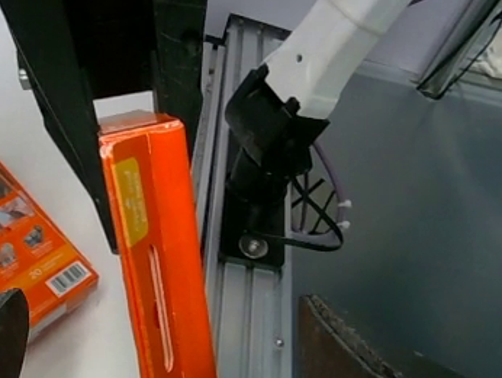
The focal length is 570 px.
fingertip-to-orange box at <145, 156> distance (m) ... 0.040
